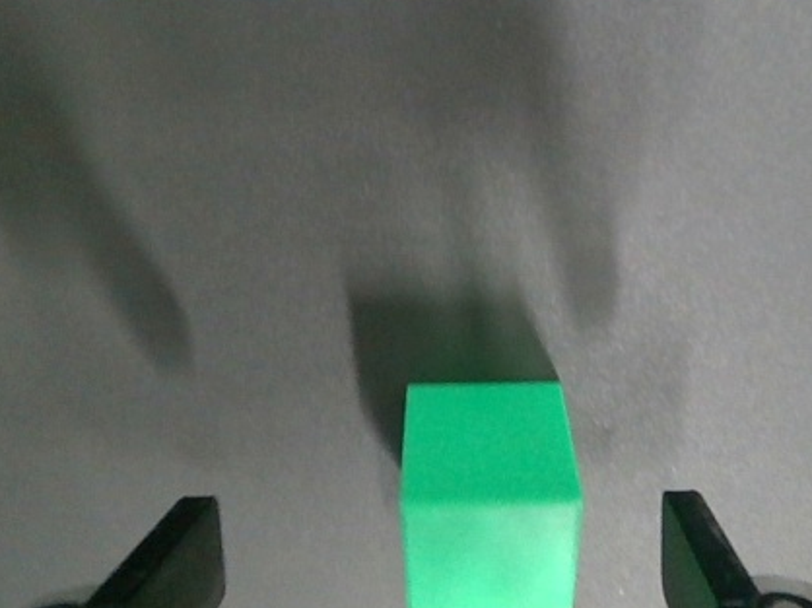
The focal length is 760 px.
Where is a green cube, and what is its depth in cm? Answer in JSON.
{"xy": [492, 504], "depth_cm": 14.2}
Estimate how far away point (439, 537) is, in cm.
14.6
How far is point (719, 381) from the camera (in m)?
0.173
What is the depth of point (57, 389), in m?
0.164
